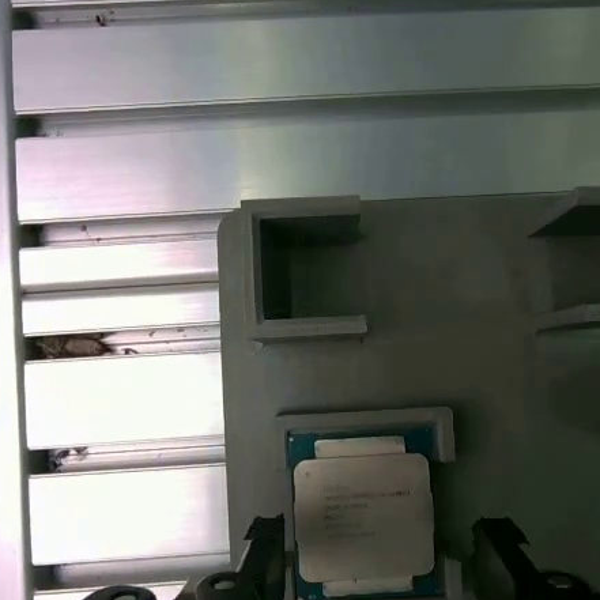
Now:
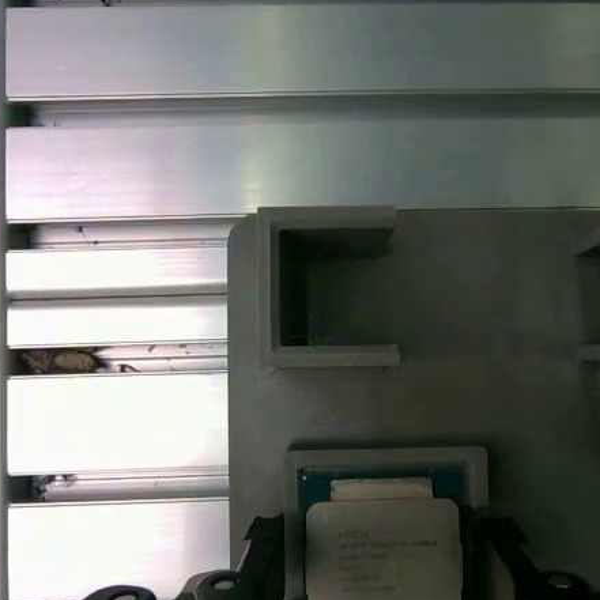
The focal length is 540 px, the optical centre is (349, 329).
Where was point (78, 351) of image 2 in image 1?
[86, 337]
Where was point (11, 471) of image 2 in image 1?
[31, 446]
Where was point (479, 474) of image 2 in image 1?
[446, 431]
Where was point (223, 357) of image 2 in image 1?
[217, 338]
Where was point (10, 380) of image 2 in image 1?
[26, 365]
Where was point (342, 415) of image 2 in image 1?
[324, 385]
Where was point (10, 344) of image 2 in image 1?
[25, 333]
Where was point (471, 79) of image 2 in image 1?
[431, 81]
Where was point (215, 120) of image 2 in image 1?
[202, 125]
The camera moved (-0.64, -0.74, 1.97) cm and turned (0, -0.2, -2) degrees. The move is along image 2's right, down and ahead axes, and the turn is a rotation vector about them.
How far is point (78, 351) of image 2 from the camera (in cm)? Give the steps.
Match in image 1: (86, 337)
Lens distortion: small
With the camera's turn undone = (86, 337) rotated by (0, 0.2, 2) degrees = (88, 328)
Disparity in y = 328 - 351 = -23 px
Pixels from centre = 328 - 329 = -1 px
Depth = (focal length * move down - pixels from centre * move ahead) / disparity = (540 * (-0.74) - (-1) * 1.97) / (-23) = (-399.6 - (-1.97)) / (-23) = -397.63 / (-23) = 17.3 cm
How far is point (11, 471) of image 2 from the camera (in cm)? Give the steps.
Match in image 1: (31, 446)
Lens distortion: small
With the camera's turn undone = (31, 446) rotated by (0, 0.2, 2) degrees = (30, 435)
Disparity in y = 435 - 471 = -36 px
Pixels from centre = 435 - 329 = 106 px
Depth = (focal length * move down - pixels from centre * move ahead) / disparity = (540 * (-0.74) - 106 * 1.97) / (-36) = (-399.6 - 208.82) / (-36) = -608.42 / (-36) = 16.9 cm
